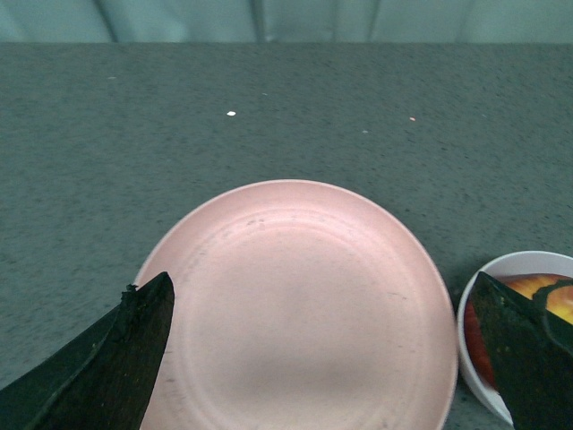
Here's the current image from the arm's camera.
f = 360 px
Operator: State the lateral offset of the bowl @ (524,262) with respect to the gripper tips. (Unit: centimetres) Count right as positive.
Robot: 15.6
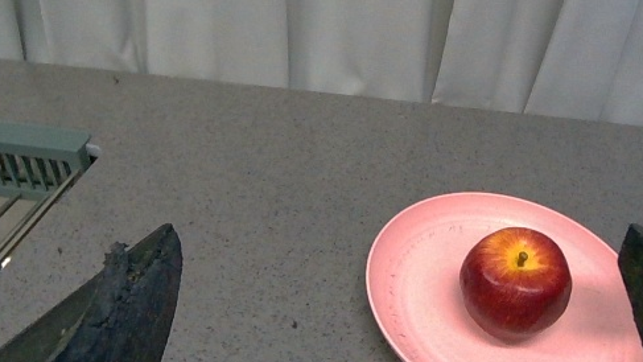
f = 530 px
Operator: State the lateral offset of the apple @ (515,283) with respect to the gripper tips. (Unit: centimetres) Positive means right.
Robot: 11.0
